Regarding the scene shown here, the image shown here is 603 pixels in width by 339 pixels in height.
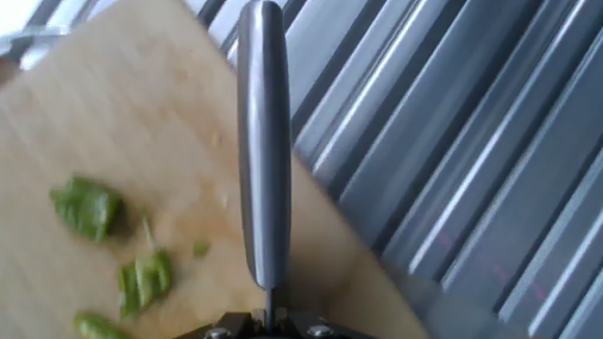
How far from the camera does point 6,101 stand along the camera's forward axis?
28.7cm

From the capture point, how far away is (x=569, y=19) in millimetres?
325

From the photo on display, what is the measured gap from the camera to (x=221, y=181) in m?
0.29

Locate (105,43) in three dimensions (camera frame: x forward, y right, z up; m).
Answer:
(0.289, -0.107, 0.069)

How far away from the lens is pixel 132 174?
0.952 ft

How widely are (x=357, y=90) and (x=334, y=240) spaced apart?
89 millimetres

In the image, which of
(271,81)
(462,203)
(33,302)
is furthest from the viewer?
(462,203)

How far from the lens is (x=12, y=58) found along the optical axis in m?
0.30

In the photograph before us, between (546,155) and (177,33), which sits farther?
(546,155)

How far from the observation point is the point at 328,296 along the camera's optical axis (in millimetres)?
297

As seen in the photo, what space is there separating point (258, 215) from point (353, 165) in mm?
167

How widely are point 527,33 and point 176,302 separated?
254mm

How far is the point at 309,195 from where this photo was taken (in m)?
0.30

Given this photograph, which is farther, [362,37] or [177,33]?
[362,37]

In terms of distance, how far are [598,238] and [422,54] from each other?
0.15 meters

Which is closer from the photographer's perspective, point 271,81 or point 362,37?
point 271,81

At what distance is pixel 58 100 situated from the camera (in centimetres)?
28.8

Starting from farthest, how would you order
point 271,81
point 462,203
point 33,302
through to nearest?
1. point 462,203
2. point 33,302
3. point 271,81

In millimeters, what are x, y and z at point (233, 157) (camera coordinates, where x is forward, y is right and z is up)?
(293, -37, 7)

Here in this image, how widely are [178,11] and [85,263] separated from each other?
147mm

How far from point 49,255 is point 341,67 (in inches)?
7.69

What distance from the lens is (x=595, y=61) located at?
1.068ft

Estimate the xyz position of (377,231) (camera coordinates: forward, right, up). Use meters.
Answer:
(0.317, 0.045, -0.036)
